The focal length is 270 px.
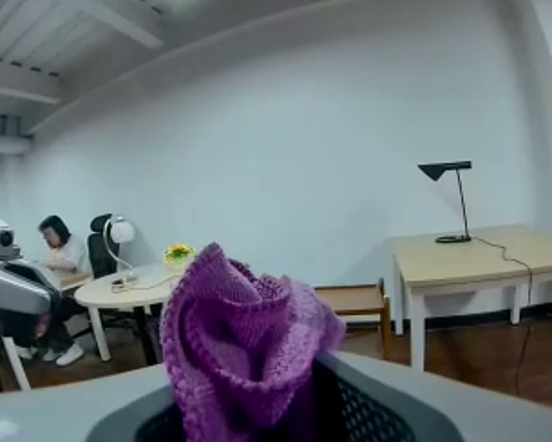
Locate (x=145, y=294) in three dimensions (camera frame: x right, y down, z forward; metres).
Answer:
(-0.568, 0.317, 1.111)

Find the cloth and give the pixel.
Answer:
(237, 395)

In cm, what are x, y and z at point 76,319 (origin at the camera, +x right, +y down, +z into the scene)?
(-184.9, 90.2, 215.0)

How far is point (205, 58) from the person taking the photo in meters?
1.928

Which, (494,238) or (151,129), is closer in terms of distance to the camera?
(494,238)

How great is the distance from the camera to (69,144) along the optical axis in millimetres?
2503

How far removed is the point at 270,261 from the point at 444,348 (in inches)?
51.24

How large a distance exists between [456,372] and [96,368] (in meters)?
2.303

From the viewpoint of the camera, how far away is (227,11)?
5.839ft

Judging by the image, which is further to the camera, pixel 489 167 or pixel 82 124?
pixel 82 124

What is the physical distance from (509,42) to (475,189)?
3.463ft

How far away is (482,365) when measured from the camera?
113.2cm

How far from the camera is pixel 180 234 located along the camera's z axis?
85.33 inches

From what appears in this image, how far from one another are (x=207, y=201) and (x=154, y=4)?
1663 millimetres

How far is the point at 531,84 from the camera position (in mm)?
1249

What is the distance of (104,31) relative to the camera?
193.0 centimetres

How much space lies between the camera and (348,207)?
5.795 ft
